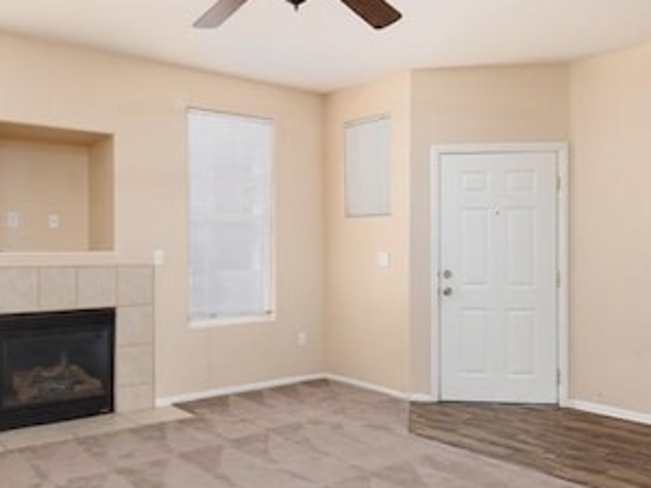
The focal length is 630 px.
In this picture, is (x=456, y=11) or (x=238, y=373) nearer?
(x=456, y=11)

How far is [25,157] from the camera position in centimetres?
493

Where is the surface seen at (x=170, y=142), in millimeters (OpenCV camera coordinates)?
(-1311, -848, 5205)

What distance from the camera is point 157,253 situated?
5114mm

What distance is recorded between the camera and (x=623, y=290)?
5.08 metres

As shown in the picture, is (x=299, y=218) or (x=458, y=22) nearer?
(x=458, y=22)

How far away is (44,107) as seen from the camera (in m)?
4.51

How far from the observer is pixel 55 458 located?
3775 millimetres

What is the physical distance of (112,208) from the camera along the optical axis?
490cm

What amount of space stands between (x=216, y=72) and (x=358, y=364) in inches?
117

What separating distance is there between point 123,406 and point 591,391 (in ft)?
12.3

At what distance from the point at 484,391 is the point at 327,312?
1.69 m

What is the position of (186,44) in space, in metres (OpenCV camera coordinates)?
(-1.06, -1.49, 4.67)

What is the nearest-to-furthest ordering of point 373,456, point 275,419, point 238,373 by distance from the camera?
1. point 373,456
2. point 275,419
3. point 238,373

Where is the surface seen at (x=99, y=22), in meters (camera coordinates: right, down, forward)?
(-1.55, -1.50, 4.17)

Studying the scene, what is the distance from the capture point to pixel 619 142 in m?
5.12

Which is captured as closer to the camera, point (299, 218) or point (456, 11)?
point (456, 11)

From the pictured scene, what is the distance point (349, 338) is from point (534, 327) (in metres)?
1.68

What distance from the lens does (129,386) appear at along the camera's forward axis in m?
4.92

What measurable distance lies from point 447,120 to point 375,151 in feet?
2.43

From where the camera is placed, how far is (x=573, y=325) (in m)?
5.36

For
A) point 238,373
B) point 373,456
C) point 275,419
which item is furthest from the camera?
point 238,373

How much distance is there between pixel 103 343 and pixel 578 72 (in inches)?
174
